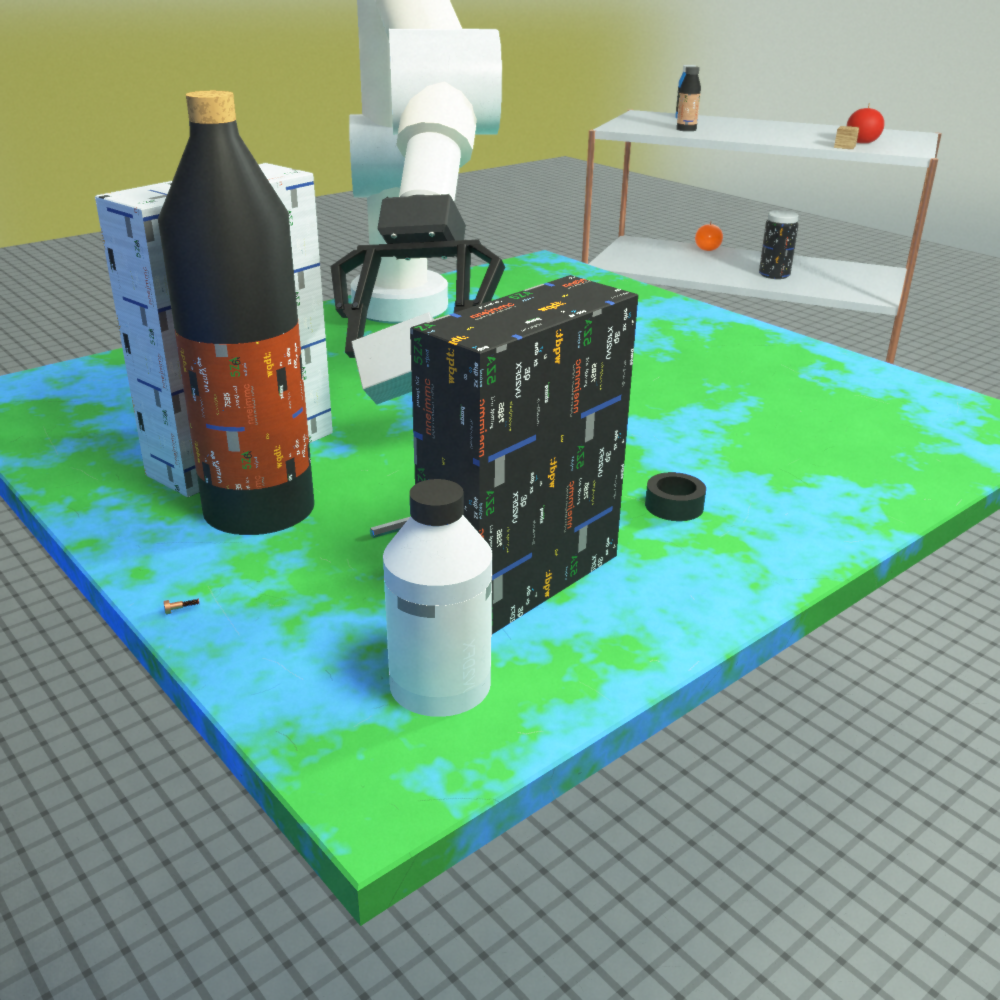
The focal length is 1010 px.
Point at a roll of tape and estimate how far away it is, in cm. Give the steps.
Position in the image: (675, 496)
Endpoints: (646, 496), (705, 496)
Span in pixels = 705 − 646 = 59 px
Actual span ≈ 4.6 cm
Depth = focal length × actual span ÷ span in pixels = 1010 × 4.6 ÷ 59 = 78.7 cm
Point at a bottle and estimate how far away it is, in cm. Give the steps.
Position in the image: (438, 605)
Endpoints: (437, 479), (437, 716)
Span in pixels = 716 − 479 = 237 px
Actual span ≈ 14.3 cm
Depth = focal length × actual span ÷ span in pixels = 1010 × 14.3 ÷ 237 = 60.9 cm
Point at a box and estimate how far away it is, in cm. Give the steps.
Position in the image: (530, 429)
Endpoints: (523, 290), (533, 608)
Span in pixels = √((533 − 523)² + (608 − 290)²) = 318 px
Actual span ≈ 21.4 cm
Depth = focal length × actual span ÷ span in pixels = 1010 × 21.4 ÷ 318 = 68.0 cm
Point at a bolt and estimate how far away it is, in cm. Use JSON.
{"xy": [178, 605], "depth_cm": 68.5}
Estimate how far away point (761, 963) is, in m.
1.515
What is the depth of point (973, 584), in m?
2.402
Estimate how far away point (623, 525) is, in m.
0.796
